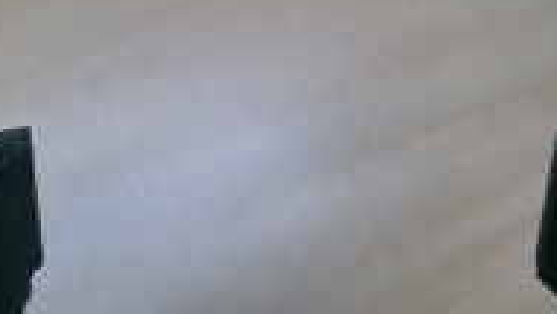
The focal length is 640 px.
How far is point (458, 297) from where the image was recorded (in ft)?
0.478

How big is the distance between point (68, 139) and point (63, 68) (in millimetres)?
20

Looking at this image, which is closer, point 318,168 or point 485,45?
point 318,168

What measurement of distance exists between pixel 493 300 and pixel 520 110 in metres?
0.055

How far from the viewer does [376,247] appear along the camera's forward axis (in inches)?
5.82

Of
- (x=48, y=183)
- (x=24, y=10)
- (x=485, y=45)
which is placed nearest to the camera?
(x=48, y=183)

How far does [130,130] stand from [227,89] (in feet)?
0.089

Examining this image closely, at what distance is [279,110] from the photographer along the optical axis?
0.161 meters

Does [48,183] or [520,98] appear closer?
[48,183]

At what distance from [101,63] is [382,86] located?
0.242ft

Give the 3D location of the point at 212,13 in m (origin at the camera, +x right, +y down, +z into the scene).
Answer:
(-0.018, -0.040, 0.172)

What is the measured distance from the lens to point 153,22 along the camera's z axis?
0.167 m

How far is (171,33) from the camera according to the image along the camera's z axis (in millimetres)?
167

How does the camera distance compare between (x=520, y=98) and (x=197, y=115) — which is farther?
(x=520, y=98)

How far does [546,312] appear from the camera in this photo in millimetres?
148

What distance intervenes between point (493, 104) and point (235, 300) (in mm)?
89

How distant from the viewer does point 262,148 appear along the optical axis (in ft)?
0.508

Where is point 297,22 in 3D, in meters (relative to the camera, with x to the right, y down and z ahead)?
(0.005, -0.038, 0.176)

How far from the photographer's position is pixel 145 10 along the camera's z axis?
16.9 cm

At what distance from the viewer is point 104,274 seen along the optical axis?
0.435 feet

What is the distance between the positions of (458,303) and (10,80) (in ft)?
0.384

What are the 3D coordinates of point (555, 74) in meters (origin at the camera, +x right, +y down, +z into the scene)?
(0.077, -0.023, 0.184)

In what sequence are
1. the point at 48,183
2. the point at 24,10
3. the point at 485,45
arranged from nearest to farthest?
the point at 48,183 → the point at 24,10 → the point at 485,45
